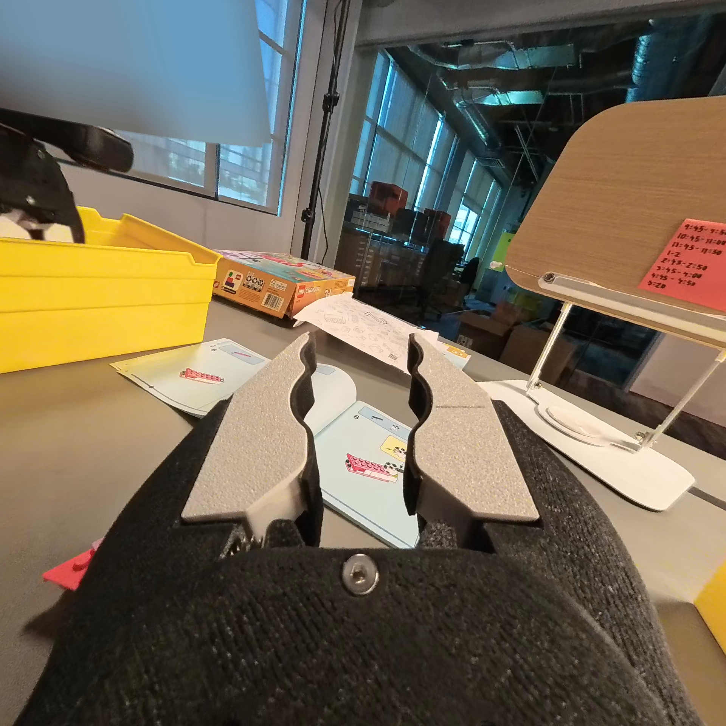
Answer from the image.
At what distance from the camera does the booklet located at x=365, y=463 appear in metres?
Answer:
0.24
Estimate how far from the lens the point at x=575, y=126 is. Report lengths in metres.
Answer:
3.98
How far do you reckon the point at x=575, y=126 is from the booklet located at x=365, y=463 in metres?
Answer:
5.64
Find the depth of the point at x=388, y=115. Report lengths in metres.
Answer:
4.08
Camera-to-point at x=509, y=335 range in metres?
Answer:
2.84
Which of the point at x=705, y=394 and the point at x=656, y=5 is at the greater distance from the camera?
Answer:
point at x=705, y=394
Find the distance between the point at x=65, y=701 and the camera. Report lengths in metres.
Answer:
0.04
